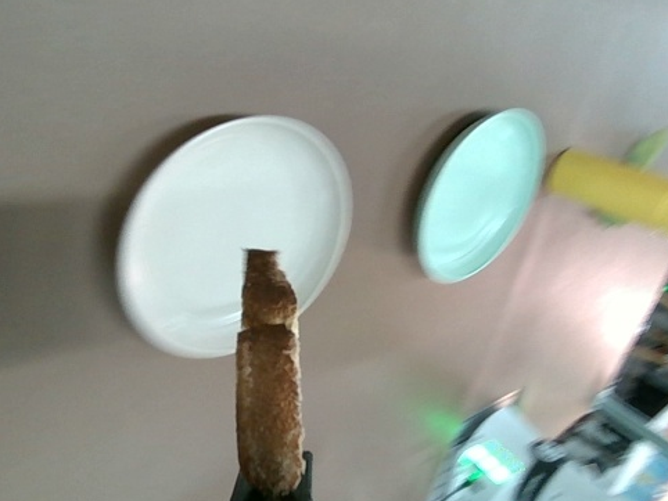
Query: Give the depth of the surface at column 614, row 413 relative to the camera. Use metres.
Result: 1.469 metres.
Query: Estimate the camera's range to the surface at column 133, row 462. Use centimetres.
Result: 46.2 centimetres.
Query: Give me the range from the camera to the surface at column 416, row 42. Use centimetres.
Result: 47.5 centimetres.
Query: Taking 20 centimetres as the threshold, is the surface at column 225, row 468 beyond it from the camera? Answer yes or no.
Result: Yes.
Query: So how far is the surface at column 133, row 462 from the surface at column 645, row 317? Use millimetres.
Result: 1391 millimetres.
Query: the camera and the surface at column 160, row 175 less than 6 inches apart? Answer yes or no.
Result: No.
